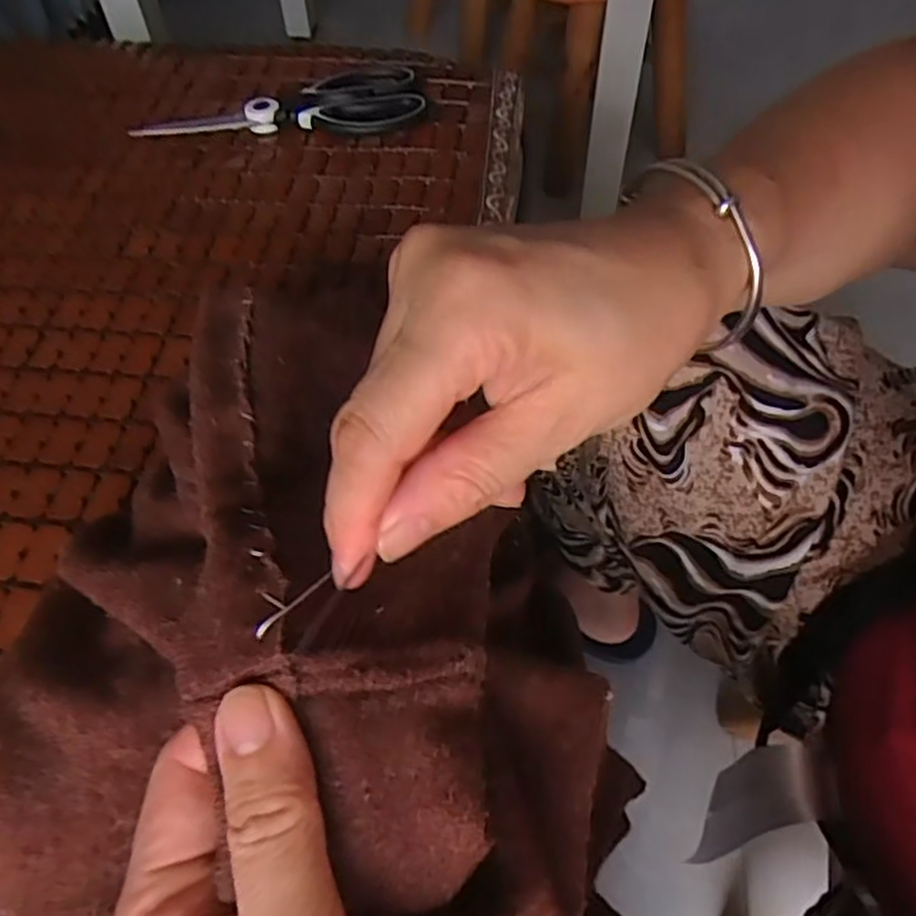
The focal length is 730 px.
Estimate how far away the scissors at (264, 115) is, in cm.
51.0
